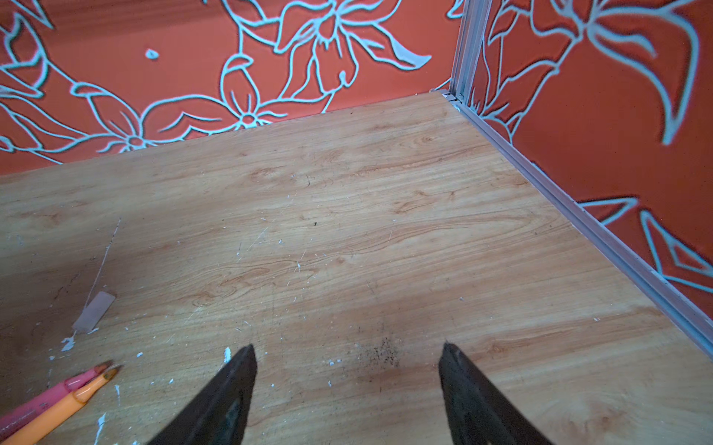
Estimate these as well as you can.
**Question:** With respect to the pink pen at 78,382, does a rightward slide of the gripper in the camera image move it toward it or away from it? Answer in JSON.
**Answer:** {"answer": "away from it"}

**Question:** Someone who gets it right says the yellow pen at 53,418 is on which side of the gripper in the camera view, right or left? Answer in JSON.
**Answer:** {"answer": "left"}

